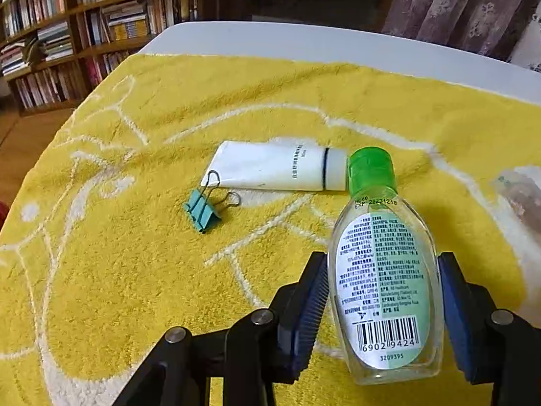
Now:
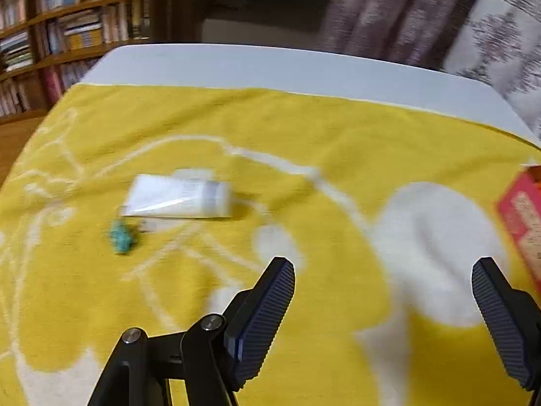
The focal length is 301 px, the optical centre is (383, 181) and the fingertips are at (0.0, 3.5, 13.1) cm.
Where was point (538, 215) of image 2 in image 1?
out of view
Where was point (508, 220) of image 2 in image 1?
out of view
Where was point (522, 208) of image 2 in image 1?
out of view
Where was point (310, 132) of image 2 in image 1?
[415, 110]
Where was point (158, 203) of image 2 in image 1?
[254, 172]
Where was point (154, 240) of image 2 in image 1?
[246, 215]
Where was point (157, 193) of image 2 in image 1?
[252, 161]
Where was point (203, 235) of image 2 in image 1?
[314, 211]
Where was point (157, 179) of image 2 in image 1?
[249, 146]
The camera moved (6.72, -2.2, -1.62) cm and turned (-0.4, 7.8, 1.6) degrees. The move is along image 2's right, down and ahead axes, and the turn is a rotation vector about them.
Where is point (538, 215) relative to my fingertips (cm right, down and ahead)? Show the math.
In image 1: out of view, so can't triangulate
Depth ~ 26.4 cm
Right of the camera ~ 15.1 cm
Down from the camera ~ 3.3 cm
From the fingertips = (right, down, depth) - fingertips = (15.1, 3.3, 26.4) - (0.0, 3.5, 13.1) = (15.1, -0.2, 13.3) cm
Between the fingers? no
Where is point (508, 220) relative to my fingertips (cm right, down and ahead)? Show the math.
In image 1: out of view, so can't triangulate
Depth ~ 30.3 cm
Right of the camera ~ 13.5 cm
Down from the camera ~ 4.2 cm
From the fingertips = (right, down, depth) - fingertips = (13.5, 4.2, 30.3) - (0.0, 3.5, 13.1) = (13.5, 0.7, 17.2) cm
Between the fingers? no
